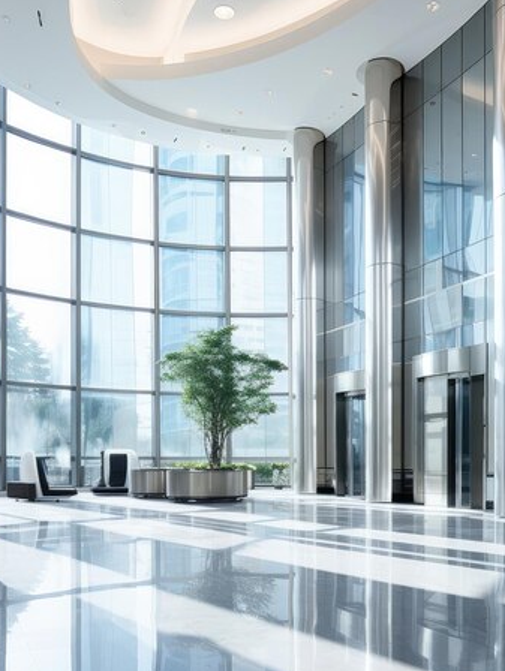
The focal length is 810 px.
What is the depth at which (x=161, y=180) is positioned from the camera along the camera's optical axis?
25.7 m

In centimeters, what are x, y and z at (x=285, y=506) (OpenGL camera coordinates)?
(64, -334, -1560)

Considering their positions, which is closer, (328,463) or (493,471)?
(493,471)

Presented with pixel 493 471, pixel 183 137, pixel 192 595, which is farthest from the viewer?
pixel 183 137

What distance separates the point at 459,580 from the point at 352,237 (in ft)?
47.1

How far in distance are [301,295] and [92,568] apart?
14.7 metres

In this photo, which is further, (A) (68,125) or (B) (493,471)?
(A) (68,125)

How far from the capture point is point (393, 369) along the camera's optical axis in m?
17.2

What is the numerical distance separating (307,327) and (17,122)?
31.8ft

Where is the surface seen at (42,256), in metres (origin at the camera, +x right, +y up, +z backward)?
(-5.79, 2.16, -22.71)

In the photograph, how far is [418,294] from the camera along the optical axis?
16.6 meters

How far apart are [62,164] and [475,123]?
12.9m

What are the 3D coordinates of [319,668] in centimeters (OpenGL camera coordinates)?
(32, -158, -376)

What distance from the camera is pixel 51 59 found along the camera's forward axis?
1691 cm

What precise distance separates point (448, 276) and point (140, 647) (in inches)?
493

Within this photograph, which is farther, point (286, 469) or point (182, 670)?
point (286, 469)

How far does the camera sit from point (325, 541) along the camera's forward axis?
927 cm

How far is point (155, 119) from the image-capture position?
20.7m

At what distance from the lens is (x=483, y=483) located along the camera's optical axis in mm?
14062

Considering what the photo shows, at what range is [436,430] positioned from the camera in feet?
51.3

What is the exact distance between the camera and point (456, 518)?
482 inches

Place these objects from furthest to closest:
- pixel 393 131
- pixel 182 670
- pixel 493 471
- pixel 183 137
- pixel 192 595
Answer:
pixel 183 137, pixel 393 131, pixel 493 471, pixel 192 595, pixel 182 670

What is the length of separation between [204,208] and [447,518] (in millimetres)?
16037
